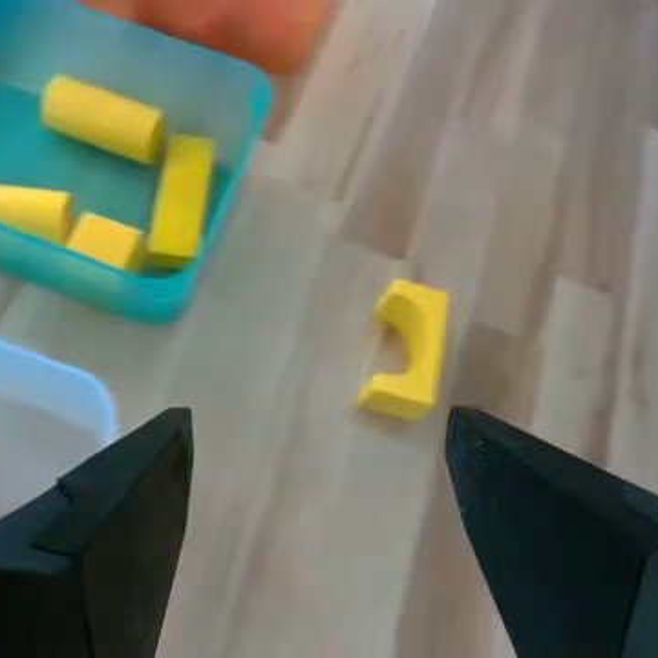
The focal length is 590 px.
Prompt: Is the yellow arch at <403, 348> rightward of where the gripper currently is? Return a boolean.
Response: True

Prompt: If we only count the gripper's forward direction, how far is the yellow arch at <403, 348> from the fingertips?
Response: 18.9 cm

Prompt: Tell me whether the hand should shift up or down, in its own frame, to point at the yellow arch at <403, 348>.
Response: Down

